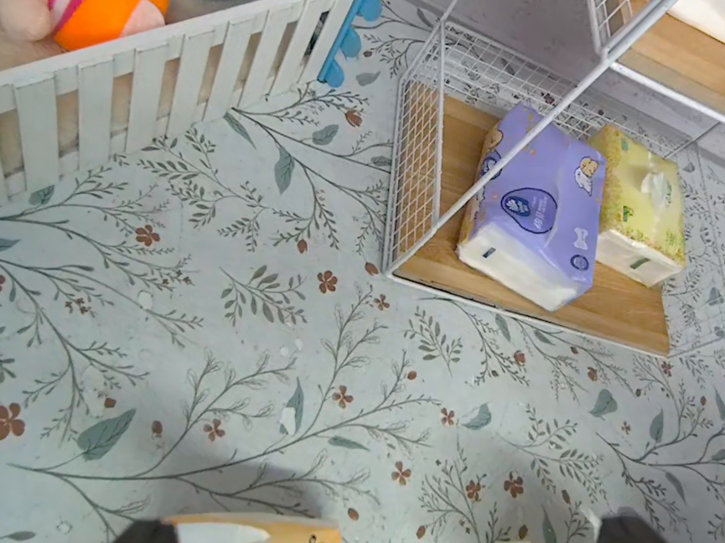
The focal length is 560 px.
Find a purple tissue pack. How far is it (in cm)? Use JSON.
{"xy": [527, 235], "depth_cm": 43.1}
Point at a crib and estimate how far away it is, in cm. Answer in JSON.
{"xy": [18, 126], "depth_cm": 29.9}
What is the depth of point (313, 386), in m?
0.378
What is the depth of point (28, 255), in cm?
33.6
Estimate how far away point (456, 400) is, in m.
0.420
